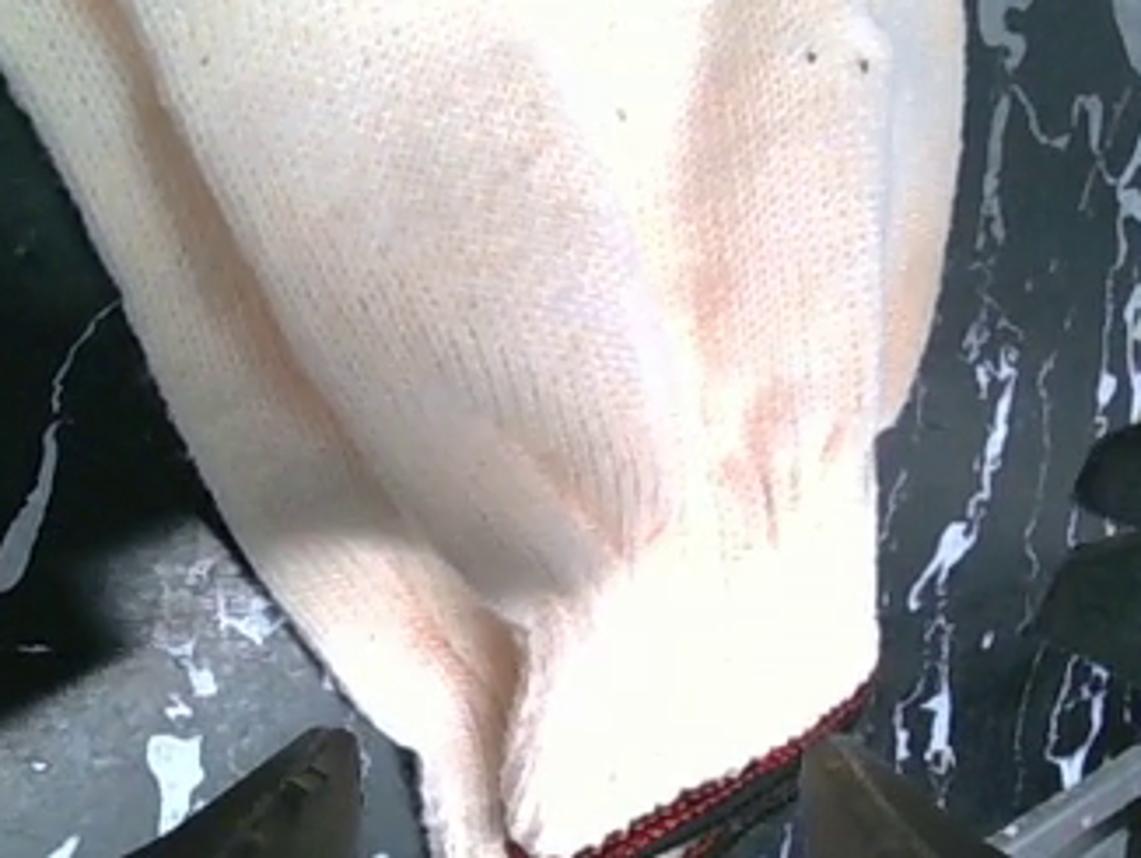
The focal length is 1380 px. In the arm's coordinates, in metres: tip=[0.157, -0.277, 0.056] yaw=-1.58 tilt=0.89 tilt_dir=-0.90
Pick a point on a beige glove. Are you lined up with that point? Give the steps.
Beige glove: at (453, 71)
Going straight down, the gripper lands at: (370, 657)
Offset right in the picture ≈ 0.005 m
Offset up in the picture ≈ 0.070 m
Picture right, in the arm's axes = (cos(yaw), sin(yaw)) = (cos(-1.58), sin(-1.58)) = (-0.009, -1.000)
Picture up, in the arm's axes = (-sin(yaw), cos(yaw)) = (1.000, -0.009)
Move = offset right × picture right + offset up × picture up = 0.005 × (-0.009, -1.000) + 0.070 × (1.000, -0.009) = (0.070, -0.006) m
New position = tip + move = (0.157, -0.277) + (0.070, -0.006) = (0.227, -0.283) m
Length of the move = √(0.070² + (-0.006)²) = 0.070 m
Lined up (within 0.02 m)? 0.070 ≥ 0.02, so no
